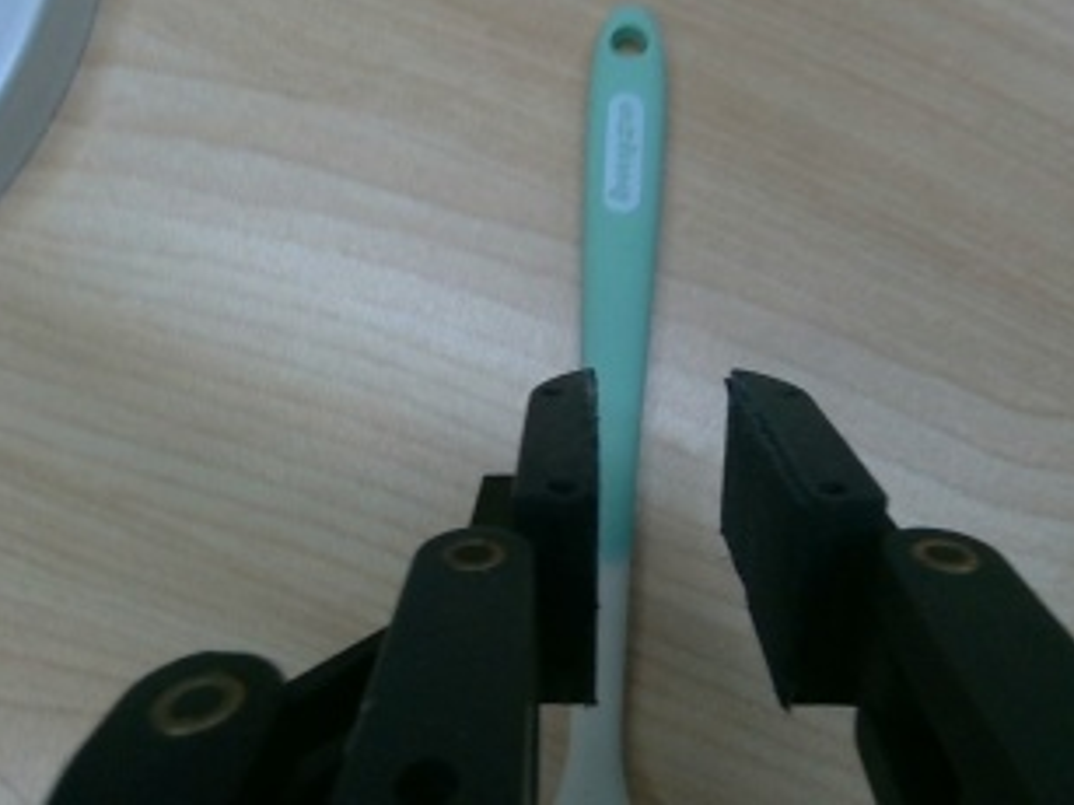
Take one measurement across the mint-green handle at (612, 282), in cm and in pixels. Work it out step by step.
Physical size ≈ 1.2 cm
Edges: (586, 282), (652, 284)
Size in pixels = √((652 − 586)² + (284 − 282)²) = 66 px
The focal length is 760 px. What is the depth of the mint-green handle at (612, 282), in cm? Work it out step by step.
Distance = focal length × physical size ÷ size in pixels = 760 × 1.2 ÷ 66 = 13.8 cm
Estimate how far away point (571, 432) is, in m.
0.09
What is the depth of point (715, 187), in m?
0.15
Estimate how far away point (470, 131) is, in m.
0.15
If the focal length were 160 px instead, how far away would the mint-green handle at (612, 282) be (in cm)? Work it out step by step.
Distance = focal length × physical size ÷ size in pixels = 160 × 1.2 ÷ 66 = 2.9 cm
